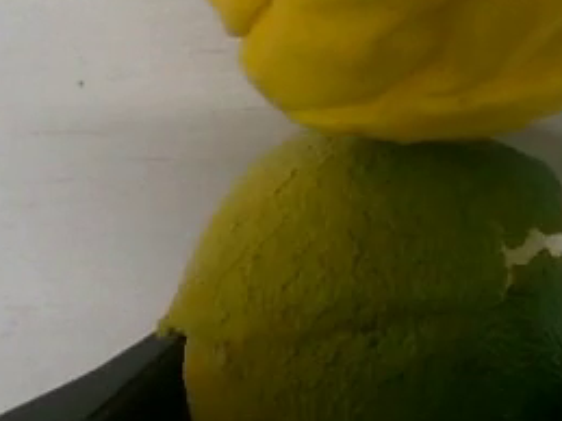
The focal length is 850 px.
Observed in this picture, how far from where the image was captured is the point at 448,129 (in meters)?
0.093

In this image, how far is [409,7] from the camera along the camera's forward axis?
0.077 metres

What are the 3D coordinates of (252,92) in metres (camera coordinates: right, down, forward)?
(-0.004, -0.019, 0.143)

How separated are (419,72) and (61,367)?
128mm

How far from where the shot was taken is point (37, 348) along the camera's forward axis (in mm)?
187

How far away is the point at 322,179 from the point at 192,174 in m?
0.049

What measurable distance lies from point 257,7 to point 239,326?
0.137 feet

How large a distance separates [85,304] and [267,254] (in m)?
0.077

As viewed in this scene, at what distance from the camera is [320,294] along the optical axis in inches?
4.20

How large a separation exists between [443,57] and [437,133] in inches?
0.55

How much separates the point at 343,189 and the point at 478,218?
1.7cm

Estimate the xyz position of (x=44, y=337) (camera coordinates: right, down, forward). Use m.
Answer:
(-0.048, 0.026, 0.184)

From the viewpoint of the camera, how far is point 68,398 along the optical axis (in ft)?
0.343

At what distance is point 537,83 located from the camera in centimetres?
8.5

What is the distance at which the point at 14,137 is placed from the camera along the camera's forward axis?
0.525 ft

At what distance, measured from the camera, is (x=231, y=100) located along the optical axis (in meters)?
0.145

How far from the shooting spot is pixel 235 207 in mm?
116

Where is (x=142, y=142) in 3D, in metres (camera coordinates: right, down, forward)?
(-0.023, -0.012, 0.153)
